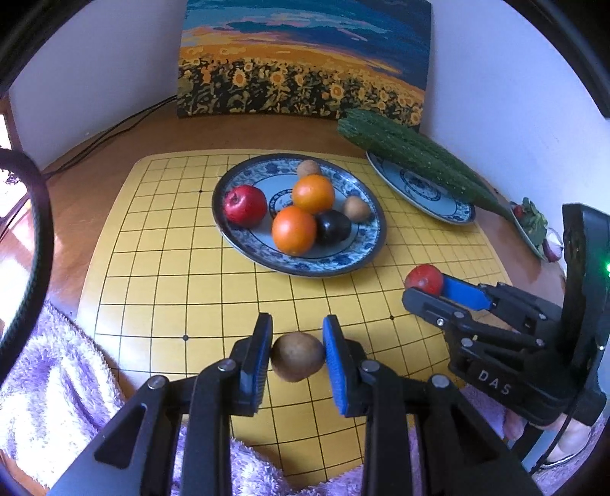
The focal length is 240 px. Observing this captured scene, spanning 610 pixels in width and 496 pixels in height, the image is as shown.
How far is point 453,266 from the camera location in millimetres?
205

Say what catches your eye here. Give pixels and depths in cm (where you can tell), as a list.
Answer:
- yellow grid board [191, 275]: 15.0 cm
- red apple [245, 206]: 15.6 cm
- purple towel [57, 382]
- dark plum [334, 228]: 16.3 cm
- brown kiwi [297, 357]: 10.2 cm
- blue-patterned fruit plate [366, 252]: 17.5 cm

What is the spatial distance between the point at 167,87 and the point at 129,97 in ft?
0.26

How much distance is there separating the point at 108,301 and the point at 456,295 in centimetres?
26.5

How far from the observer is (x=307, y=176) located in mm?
181

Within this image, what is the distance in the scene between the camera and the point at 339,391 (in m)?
0.07

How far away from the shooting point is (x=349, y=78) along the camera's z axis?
0.32m

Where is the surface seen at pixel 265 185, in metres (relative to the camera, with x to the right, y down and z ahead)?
(-0.028, -0.070, 0.210)

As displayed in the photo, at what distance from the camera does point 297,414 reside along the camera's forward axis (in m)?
0.11

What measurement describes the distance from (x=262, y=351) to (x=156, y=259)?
115 mm

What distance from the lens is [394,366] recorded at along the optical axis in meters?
0.14

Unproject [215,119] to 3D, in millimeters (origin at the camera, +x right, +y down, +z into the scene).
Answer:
(-126, -222, 305)

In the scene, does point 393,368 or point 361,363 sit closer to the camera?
point 361,363

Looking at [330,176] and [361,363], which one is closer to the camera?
[361,363]

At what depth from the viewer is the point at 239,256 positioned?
16.6cm

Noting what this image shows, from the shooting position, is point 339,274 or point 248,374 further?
point 339,274

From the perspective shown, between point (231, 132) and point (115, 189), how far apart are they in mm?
172

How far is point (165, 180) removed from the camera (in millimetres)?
201
